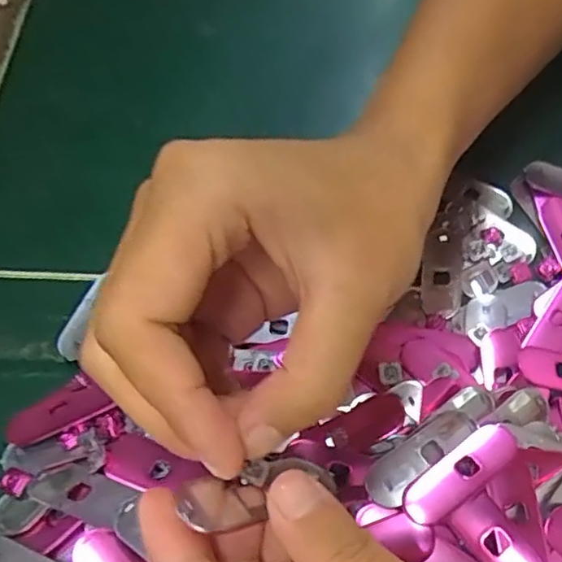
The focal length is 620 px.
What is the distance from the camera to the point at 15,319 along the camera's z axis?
1.018ft

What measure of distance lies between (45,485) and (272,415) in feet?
0.430

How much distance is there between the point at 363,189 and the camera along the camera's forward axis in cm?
18.0

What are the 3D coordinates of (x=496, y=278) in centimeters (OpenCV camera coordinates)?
(10.2, -0.1, 28.5)

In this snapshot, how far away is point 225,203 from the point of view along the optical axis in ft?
0.530

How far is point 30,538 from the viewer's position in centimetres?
24.0

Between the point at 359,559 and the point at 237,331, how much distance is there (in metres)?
0.100

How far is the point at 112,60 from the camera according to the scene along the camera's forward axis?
0.410 m

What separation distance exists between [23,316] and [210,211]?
0.596 ft

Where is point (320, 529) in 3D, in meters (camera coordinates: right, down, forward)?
(0.009, 0.059, 0.141)

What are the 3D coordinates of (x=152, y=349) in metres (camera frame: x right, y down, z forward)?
(-0.029, 0.017, 0.154)

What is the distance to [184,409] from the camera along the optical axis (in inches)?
6.10

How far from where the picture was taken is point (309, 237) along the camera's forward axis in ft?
0.555

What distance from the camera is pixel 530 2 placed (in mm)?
283

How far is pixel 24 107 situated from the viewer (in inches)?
15.15
